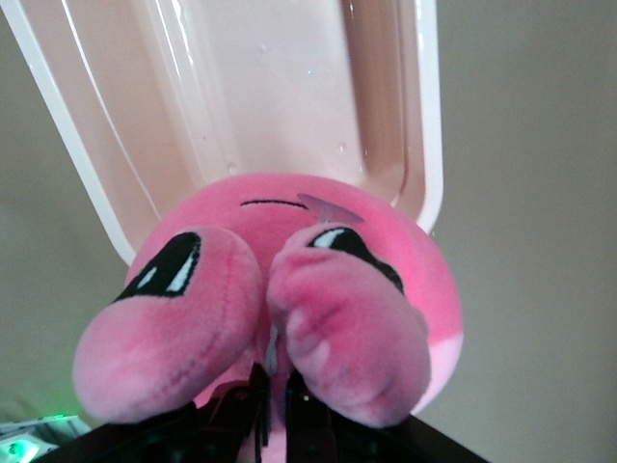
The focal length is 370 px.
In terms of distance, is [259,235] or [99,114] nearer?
[259,235]

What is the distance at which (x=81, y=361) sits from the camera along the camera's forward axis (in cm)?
8.7

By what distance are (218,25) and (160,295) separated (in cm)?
31.3

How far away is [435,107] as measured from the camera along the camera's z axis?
0.761 ft

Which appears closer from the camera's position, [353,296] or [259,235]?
[353,296]

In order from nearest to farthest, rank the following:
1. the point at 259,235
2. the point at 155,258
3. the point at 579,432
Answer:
the point at 155,258, the point at 259,235, the point at 579,432

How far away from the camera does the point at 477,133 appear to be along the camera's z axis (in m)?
0.369

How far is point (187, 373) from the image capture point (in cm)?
8.9

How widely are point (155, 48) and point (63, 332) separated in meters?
0.381

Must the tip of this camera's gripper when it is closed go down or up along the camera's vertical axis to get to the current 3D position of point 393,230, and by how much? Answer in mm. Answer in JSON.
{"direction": "up", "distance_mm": 61}

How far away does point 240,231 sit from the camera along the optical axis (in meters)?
0.149

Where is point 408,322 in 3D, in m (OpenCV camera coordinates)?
(0.025, 0.023, 0.096)

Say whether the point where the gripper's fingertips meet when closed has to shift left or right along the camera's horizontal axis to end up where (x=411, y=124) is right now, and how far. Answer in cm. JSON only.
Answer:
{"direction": "right", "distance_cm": 7.9}

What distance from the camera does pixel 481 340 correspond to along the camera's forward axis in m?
0.478

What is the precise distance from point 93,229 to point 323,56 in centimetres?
31.3

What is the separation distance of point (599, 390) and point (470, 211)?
0.346m

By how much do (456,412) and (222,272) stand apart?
0.548 meters

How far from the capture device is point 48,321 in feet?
1.572

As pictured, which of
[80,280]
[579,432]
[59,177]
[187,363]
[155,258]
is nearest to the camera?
[187,363]

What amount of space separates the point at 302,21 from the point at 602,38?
0.269 metres

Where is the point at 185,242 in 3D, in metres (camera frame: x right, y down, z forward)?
(-0.038, 0.003, 0.114)

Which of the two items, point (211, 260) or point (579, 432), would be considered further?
point (579, 432)

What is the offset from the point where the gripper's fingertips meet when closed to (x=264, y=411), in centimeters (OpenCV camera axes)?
(-0.5, 0.1, -3.7)

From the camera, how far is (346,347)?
0.299 feet

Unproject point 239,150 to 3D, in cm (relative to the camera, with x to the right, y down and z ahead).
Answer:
(-7.3, -8.3, 37.9)

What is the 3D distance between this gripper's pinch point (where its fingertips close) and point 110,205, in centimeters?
17.7

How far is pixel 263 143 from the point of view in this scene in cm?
37.5
